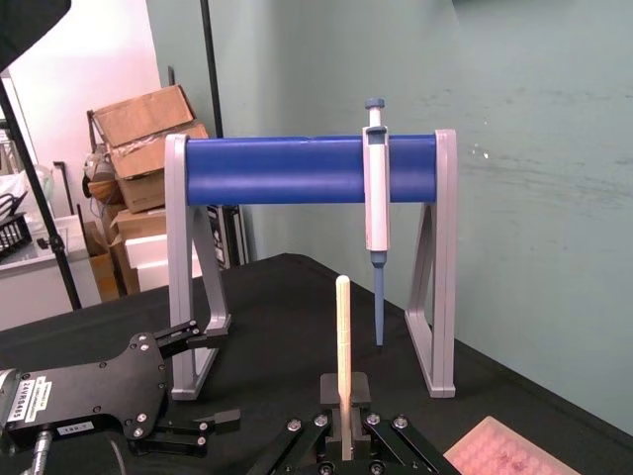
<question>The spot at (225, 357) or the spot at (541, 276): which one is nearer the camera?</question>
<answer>spot at (225, 357)</answer>
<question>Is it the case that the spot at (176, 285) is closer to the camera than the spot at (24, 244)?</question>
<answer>yep</answer>
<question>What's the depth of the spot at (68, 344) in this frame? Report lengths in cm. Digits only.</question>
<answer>52.7</answer>
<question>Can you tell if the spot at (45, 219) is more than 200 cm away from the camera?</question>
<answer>nope</answer>
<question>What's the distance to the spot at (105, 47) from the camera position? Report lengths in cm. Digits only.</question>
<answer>214.1</answer>
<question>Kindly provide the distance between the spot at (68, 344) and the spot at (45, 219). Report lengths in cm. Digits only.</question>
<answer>51.2</answer>
